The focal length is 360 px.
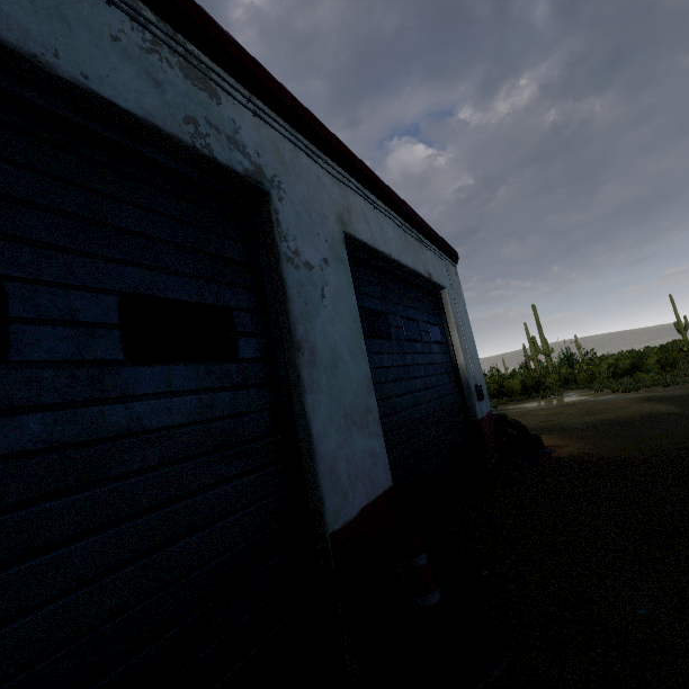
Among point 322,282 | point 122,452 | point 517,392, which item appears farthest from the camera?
point 517,392

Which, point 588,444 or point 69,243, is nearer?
point 69,243

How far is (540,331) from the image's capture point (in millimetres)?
46166

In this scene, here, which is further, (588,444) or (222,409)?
(588,444)

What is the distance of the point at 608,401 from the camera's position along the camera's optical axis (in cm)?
1374

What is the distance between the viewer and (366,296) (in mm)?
3979

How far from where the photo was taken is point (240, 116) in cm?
250

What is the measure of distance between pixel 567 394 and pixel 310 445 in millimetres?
24505

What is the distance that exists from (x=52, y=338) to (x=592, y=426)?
11.3 metres

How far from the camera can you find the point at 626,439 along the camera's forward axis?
23.1ft

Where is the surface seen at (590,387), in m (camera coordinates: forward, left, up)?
(22.73, -15.37, -2.70)

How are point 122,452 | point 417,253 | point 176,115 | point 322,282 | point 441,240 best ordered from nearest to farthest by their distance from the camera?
point 122,452, point 176,115, point 322,282, point 417,253, point 441,240

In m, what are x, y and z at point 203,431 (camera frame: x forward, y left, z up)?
(1.89, 0.74, -0.46)

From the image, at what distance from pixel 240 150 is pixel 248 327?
1.21 meters

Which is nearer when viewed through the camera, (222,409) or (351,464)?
(222,409)

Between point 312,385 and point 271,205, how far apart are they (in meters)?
1.33

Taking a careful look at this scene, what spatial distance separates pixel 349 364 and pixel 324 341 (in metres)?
0.36

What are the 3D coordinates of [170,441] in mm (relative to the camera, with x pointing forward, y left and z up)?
(1725, 834, -465)

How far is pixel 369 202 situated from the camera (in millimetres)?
4223

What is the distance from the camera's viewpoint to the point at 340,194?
3622 millimetres

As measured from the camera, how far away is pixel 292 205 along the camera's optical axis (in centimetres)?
280

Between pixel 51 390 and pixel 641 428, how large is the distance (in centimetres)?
1015

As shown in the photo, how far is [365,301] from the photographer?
393cm
